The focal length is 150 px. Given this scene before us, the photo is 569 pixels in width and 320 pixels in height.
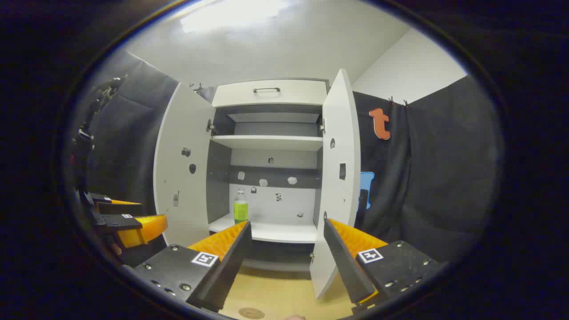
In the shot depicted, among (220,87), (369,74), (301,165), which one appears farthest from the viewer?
(369,74)

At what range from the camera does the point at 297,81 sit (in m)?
0.538

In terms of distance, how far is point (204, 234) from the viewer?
465mm

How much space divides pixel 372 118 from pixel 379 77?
111.9 centimetres

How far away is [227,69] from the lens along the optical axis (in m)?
1.597

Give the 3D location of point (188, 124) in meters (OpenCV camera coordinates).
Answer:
(-0.307, -0.140, 0.362)

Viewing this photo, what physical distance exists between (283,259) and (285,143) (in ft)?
2.280

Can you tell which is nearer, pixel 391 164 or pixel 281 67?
pixel 391 164

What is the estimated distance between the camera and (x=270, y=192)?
2.544 ft

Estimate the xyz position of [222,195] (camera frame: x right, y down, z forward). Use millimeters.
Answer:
(-336, 197, 705)

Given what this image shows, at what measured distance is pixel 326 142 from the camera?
47.5 cm

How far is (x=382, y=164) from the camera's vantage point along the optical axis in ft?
2.788

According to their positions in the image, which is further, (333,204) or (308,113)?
(308,113)

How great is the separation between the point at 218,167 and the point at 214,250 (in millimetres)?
620

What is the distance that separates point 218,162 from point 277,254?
66.0 cm

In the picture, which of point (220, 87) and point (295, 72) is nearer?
point (220, 87)

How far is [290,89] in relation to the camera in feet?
1.745

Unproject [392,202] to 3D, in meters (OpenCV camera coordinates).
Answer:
(0.825, 0.336, 0.828)

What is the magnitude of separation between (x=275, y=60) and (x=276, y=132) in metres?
1.732

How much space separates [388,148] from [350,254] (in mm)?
1082

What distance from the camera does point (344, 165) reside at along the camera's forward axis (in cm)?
29.4

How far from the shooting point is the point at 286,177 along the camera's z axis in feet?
2.547

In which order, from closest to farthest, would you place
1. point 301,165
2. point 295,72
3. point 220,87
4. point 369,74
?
1. point 220,87
2. point 301,165
3. point 369,74
4. point 295,72
